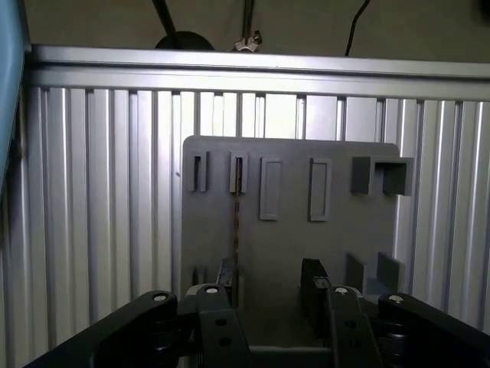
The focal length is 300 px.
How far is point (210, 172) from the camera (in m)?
0.280
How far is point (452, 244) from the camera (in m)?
0.306
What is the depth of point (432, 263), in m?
0.307
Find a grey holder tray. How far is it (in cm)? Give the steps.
Position in the image: (318, 199)
Opposite edges: (182, 238), (392, 246)
Span in pixels = √((392 − 182)² + (246 − 238)²) = 210 px
True span ≈ 20.6 cm
Depth = focal length × true span / span in pixels = 300 × 20.6 / 210 = 29.4 cm
